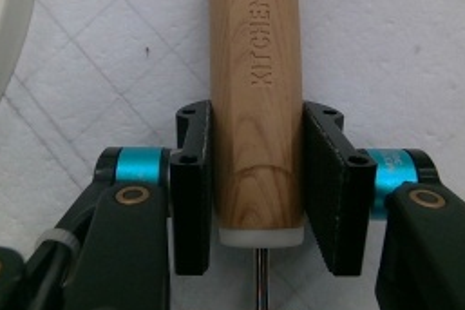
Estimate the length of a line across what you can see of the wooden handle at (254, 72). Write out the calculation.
Real size ≈ 1.9 cm
Edges: (211, 73), (298, 71)
Size in pixels = √((298 - 211)² + (73 - 71)²) = 87 px
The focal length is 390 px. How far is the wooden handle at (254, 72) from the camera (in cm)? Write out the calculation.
Depth = focal length × real size / size in pixels = 390 × 1.9 / 87 = 8.5 cm
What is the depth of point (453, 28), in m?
0.110
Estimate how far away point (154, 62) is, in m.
0.116
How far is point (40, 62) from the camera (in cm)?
11.9
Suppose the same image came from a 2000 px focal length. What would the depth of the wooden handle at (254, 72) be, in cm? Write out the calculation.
Depth = focal length × real size / size in pixels = 2000 × 1.9 / 87 = 43.7 cm
